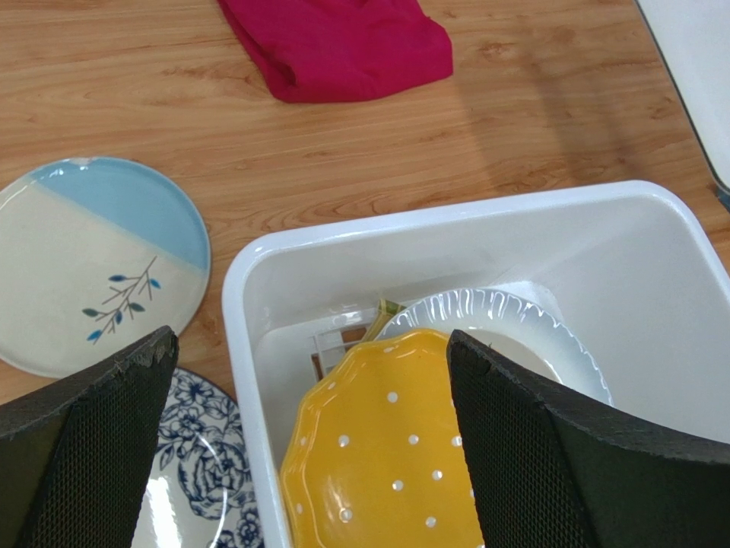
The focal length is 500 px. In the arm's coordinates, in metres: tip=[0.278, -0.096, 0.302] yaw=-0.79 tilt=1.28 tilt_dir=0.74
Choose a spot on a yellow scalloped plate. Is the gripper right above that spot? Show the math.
Yellow scalloped plate: pixel (385, 456)
Going straight down, the gripper lands at: (261, 432)
Offset right in the image ≈ 0.082 m
Offset up in the image ≈ -0.021 m
Image right, in the arm's axes = (cos(yaw), sin(yaw)) = (cos(-0.79), sin(-0.79)) = (0.704, -0.710)
Image up, in the arm's axes = (-sin(yaw), cos(yaw)) = (0.710, 0.704)
Move = offset right × image right + offset up × image up = 0.082 × (0.704, -0.710) + (-0.021) × (0.710, 0.704) = (0.043, -0.073) m
New position = tip + move = (0.278, -0.096) + (0.043, -0.073) = (0.321, -0.169) m
Distance to move = √(0.043² + (-0.073)²) = 0.085 m
Lined up (within 0.02 m)? 0.085 ≥ 0.02, so no
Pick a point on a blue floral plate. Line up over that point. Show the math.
Blue floral plate: pixel (202, 479)
Going straight down, the gripper lands at: (261, 432)
Offset right in the image ≈ -0.044 m
Offset up in the image ≈ -0.038 m
Image right, in the arm's axes = (cos(yaw), sin(yaw)) = (cos(-0.79), sin(-0.79)) = (0.704, -0.710)
Image up, in the arm's axes = (-sin(yaw), cos(yaw)) = (0.710, 0.704)
Move = offset right × image right + offset up × image up = -0.044 × (0.704, -0.710) + (-0.038) × (0.710, 0.704) = (-0.058, 0.004) m
New position = tip + move = (0.278, -0.096) + (-0.058, 0.004) = (0.220, -0.092) m
Distance to move = √((-0.058)² + 0.004²) = 0.058 m
Lined up already (within 0.02 m)? 0.058 ≥ 0.02, so no
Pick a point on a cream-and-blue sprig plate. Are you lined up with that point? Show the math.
Cream-and-blue sprig plate: pixel (84, 262)
Going straight down, the gripper lands at: (261, 432)
Offset right in the image ≈ -0.165 m
Offset up in the image ≈ 0.139 m
Image right, in the arm's axes = (cos(yaw), sin(yaw)) = (cos(-0.79), sin(-0.79)) = (0.704, -0.710)
Image up, in the arm's axes = (-sin(yaw), cos(yaw)) = (0.710, 0.704)
Move = offset right × image right + offset up × image up = -0.165 × (0.704, -0.710) + 0.139 × (0.710, 0.704) = (-0.017, 0.215) m
New position = tip + move = (0.278, -0.096) + (-0.017, 0.215) = (0.261, 0.119) m
Distance to move = √((-0.017)² + 0.215²) = 0.216 m
Lined up (within 0.02 m)? 0.216 ≥ 0.02, so no
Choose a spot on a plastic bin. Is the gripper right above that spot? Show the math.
Plastic bin: pixel (245, 285)
Going straight down, the gripper lands at: (261, 432)
Offset right in the image ≈ -0.021 m
Offset up in the image ≈ 0.066 m
Image right, in the arm's axes = (cos(yaw), sin(yaw)) = (cos(-0.79), sin(-0.79)) = (0.704, -0.710)
Image up, in the arm's axes = (-sin(yaw), cos(yaw)) = (0.710, 0.704)
Move = offset right × image right + offset up × image up = -0.021 × (0.704, -0.710) + 0.066 × (0.710, 0.704) = (0.032, 0.061) m
New position = tip + move = (0.278, -0.096) + (0.032, 0.061) = (0.310, -0.035) m
Distance to move = √(0.032² + 0.061²) = 0.069 m
Lined up (within 0.02 m)? 0.069 ≥ 0.02, so no
